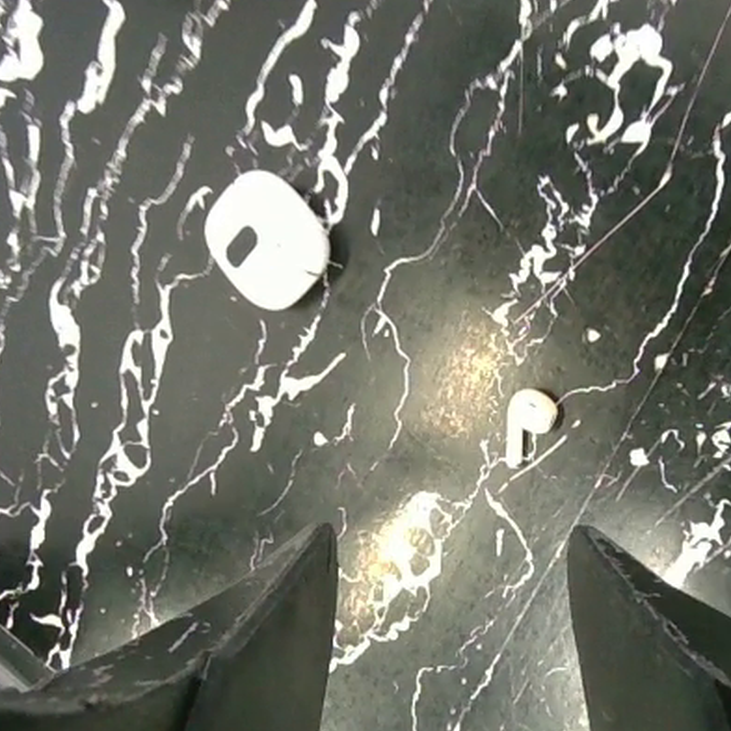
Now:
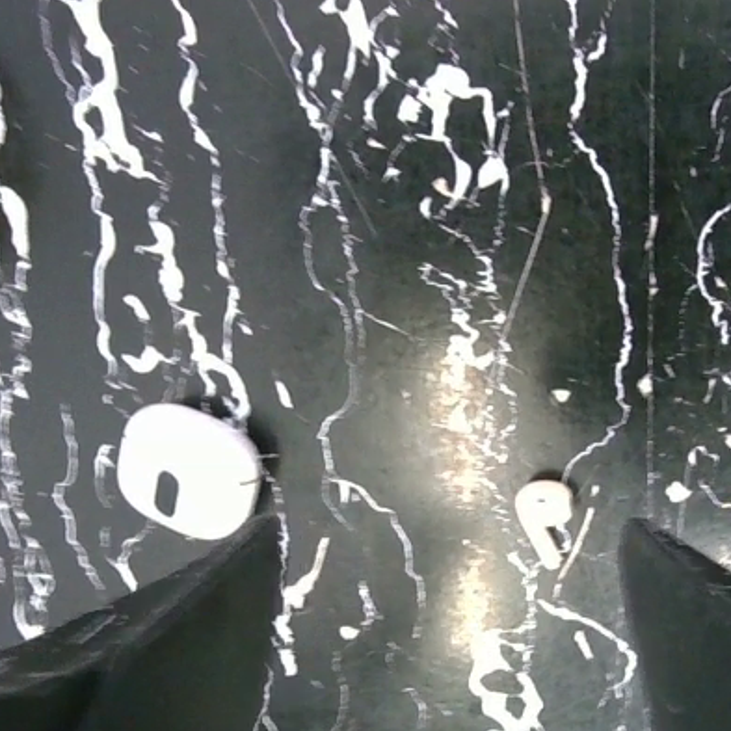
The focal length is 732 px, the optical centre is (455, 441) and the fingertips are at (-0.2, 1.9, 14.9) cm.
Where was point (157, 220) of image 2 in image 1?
[352, 26]
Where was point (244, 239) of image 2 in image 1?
[414, 79]
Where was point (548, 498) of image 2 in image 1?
[537, 406]
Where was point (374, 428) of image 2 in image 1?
[432, 286]
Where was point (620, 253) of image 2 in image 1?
[699, 248]
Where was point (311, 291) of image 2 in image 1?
[444, 150]
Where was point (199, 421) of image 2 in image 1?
[298, 206]
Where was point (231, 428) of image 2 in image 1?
[320, 226]
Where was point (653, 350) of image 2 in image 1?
[682, 337]
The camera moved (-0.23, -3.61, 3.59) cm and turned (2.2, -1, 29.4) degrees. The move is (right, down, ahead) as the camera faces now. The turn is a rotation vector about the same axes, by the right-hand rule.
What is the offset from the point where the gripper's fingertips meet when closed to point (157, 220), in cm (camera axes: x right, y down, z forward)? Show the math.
Same point in image 1: (352, 26)
Lens distortion: small
Corrected for the turn = (352, 26) rotated by (-2.2, 1, -29.4) degrees = (187, 161)
Shift in y = 161 - 220 = -59 px
Pixels from centre = 161 - 441 = -280 px
Depth = (focal length * move down - pixels from centre * move ahead) / shift = (732 * (-3.61) - (-280) * 3.59) / (-59) = (-2642.52 - (-1005.2)) / (-59) = -1637.32 / (-59) = 27.8 cm
Right of the camera ≈ -11.5 cm
Down from the camera ≈ -8.5 cm
From the fingertips = (right, down, depth) - fingertips = (-11.5, -8.5, 27.8) - (-0.2, 1.9, 14.9) = (-11.3, -10.4, 12.9) cm
Between the fingers? no
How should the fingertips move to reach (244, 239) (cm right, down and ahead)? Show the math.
Same point in image 1: (414, 79)
Lens distortion: small
Corrected for the turn = (414, 79) rotated by (-2.2, 1, -29.4) degrees = (265, 175)
Shift in y = 175 - 239 = -64 px
Pixels from centre = 175 - 441 = -266 px
Depth = (focal length * move down - pixels from centre * move ahead) / shift = (732 * (-3.61) - (-266) * 3.59) / (-64) = (-2642.52 - (-954.94)) / (-64) = -1687.58 / (-64) = 26.4 cm
Right of the camera = (x - centre x) * depth / focal length = (244 - 455) * 26.4 / 732 = -7.6 cm
Down from the camera = (y - centre y) * depth / focal length = (239 - 441) * 26.4 / 732 = -7.3 cm
From the fingertips = (right, down, depth) - fingertips = (-7.6, -7.3, 26.4) - (-0.2, 1.9, 14.9) = (-7.4, -9.2, 11.5) cm
Between the fingers? no
